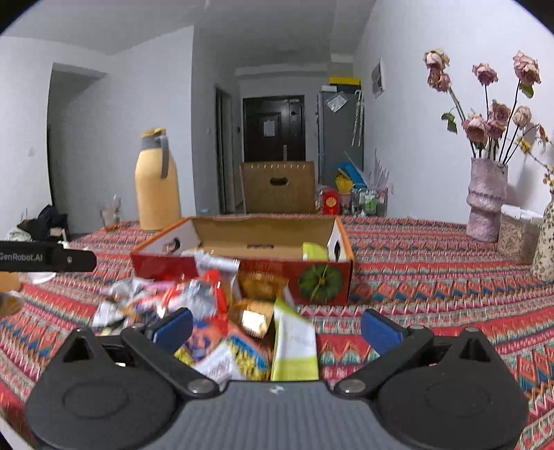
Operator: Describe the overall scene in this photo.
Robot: A patterned cloth covers a surface in a white-walled room, with an open box and a jumble of colourful packets on it. A vase of pink flowers stands to the right and a tall yellowish container to the left, with a dark door in the background. Black gripper parts with blue tips show at the bottom edge.
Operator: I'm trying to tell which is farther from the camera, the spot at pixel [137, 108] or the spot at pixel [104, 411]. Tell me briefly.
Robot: The spot at pixel [137, 108] is more distant.
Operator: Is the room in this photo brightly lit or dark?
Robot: Brightly lit
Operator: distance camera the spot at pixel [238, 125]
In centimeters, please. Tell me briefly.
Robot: I'd estimate 439.7 cm.
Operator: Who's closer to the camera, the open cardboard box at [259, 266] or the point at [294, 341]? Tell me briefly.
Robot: Should be the point at [294, 341].
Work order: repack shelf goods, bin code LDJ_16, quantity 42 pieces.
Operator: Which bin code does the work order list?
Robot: LDJ_16
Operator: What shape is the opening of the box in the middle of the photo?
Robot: The opening looks roughly rectangular.
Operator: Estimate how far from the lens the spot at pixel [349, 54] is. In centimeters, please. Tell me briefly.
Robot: That's 291.3 cm.
